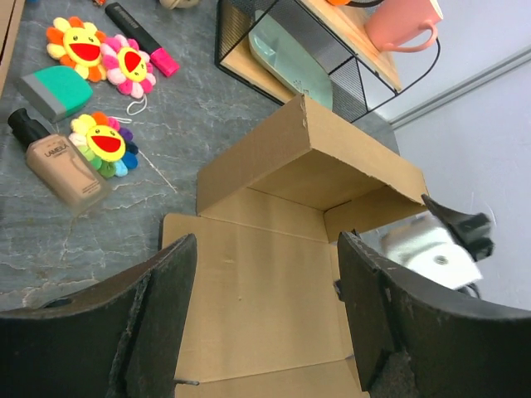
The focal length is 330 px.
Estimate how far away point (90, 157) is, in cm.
30.7
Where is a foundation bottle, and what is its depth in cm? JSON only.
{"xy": [54, 159], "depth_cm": 27.5}
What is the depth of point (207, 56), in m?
0.505
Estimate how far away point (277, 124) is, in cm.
31.8
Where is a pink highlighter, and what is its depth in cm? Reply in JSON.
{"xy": [119, 16], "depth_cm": 39.8}
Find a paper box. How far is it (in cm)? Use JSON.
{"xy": [307, 177], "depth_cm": 44.9}
